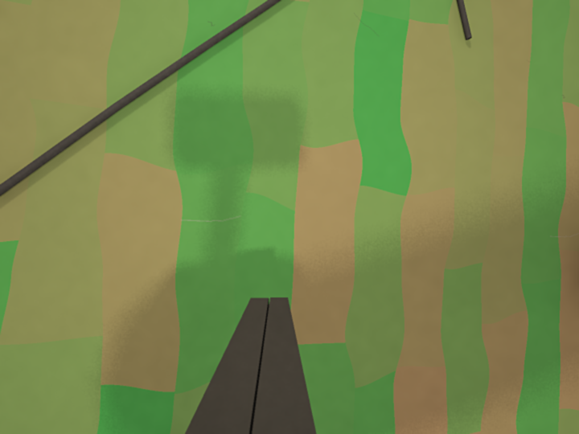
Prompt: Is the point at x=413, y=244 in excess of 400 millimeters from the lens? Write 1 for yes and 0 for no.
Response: 0

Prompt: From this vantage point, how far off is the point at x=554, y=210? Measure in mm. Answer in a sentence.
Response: Relative to the camera, the point at x=554, y=210 sits at a depth of 253 millimeters.

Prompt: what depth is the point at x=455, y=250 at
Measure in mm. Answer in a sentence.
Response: The depth of the point at x=455, y=250 is 227 millimeters.

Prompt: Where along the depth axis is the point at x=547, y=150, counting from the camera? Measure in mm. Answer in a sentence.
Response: From the look of it, the point at x=547, y=150 is 252 millimeters from the camera.

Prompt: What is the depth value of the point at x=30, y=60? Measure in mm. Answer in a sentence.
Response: The camera is separated from the point at x=30, y=60 by 159 millimeters.

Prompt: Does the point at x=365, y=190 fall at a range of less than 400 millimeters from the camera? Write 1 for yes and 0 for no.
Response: 1

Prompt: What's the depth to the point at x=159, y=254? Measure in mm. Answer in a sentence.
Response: The estimated depth of the point at x=159, y=254 from the camera is 174 millimeters.

